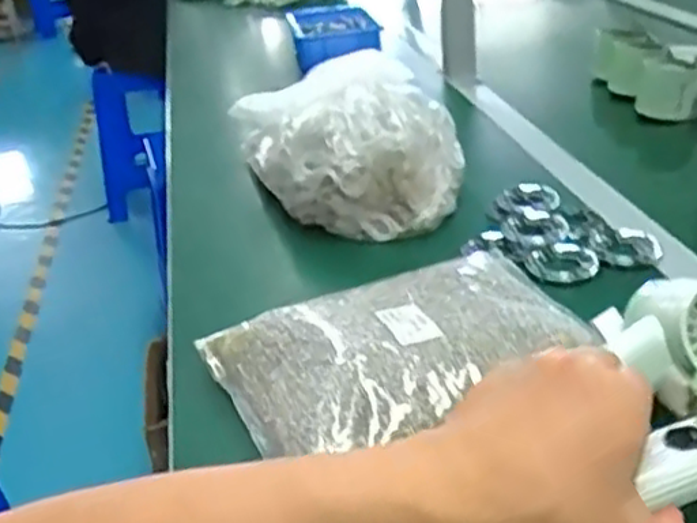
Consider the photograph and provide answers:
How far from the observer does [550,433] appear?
0.374 meters

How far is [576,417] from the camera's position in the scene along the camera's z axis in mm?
378

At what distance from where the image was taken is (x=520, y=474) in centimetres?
36.6

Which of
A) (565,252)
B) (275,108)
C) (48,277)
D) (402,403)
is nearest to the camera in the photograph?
(402,403)

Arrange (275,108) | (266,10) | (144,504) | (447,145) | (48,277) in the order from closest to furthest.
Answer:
(144,504) → (447,145) → (275,108) → (266,10) → (48,277)

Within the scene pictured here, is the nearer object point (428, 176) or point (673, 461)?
point (673, 461)

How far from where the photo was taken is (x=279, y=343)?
1.896ft

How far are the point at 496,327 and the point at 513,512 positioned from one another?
212 millimetres

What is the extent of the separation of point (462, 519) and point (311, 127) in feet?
1.684

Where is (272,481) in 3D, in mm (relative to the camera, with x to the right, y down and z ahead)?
(-33, 95, 366)

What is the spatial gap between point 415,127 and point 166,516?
0.481 m

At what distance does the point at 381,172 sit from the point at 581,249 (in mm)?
187

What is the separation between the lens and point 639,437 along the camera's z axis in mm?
385

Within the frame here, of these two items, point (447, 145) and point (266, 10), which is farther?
point (266, 10)

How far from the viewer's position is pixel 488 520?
1.190 feet

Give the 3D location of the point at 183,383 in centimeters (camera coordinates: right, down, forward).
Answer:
(-17.7, 13.0, 90.3)

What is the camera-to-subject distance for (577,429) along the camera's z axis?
0.376 m

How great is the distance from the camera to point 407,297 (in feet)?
1.998

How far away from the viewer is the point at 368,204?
0.782 m

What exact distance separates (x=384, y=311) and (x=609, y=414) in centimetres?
23.3

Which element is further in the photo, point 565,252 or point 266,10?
point 266,10

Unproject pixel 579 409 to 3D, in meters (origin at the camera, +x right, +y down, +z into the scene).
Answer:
(0.104, 0.067, 0.380)

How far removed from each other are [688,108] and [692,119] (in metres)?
0.023
